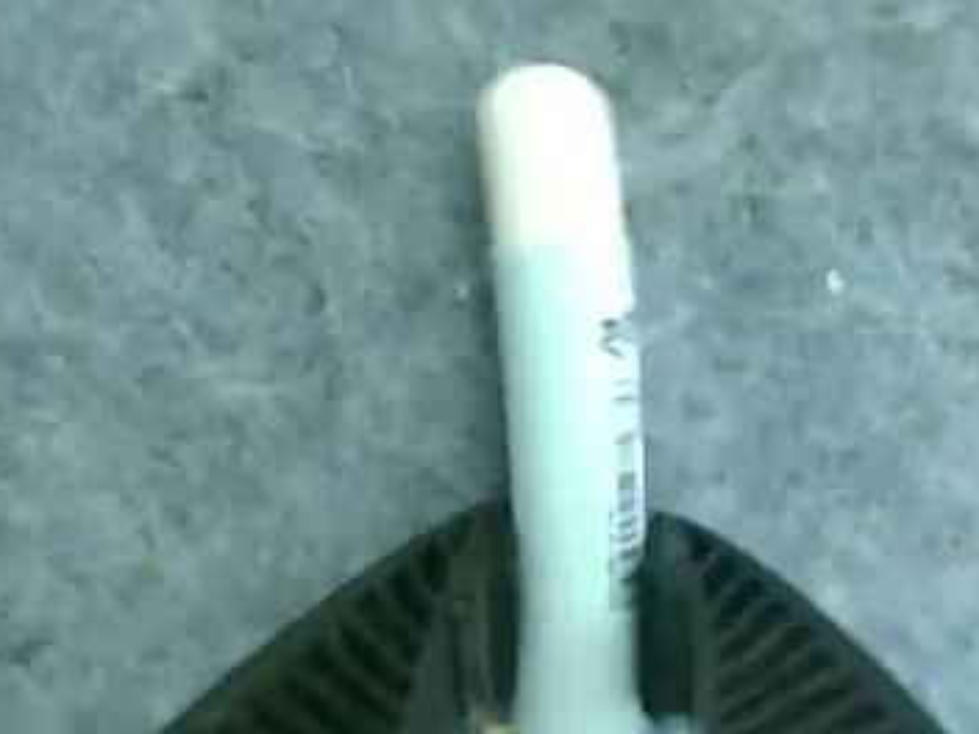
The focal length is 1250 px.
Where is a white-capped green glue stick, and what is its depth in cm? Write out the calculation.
Position in the image: (565, 298)
Opposite edges: (515, 522), (643, 519)
Size in the image = sqrt((643 - 515)^2 + (522 - 519)^2) = 128 px
True size ≈ 1.2 cm
Distance = focal length * true size / size in the image = 1250 * 1.2 / 128 = 11.7 cm
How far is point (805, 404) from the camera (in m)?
0.122
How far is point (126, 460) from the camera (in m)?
0.124
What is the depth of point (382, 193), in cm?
11.9
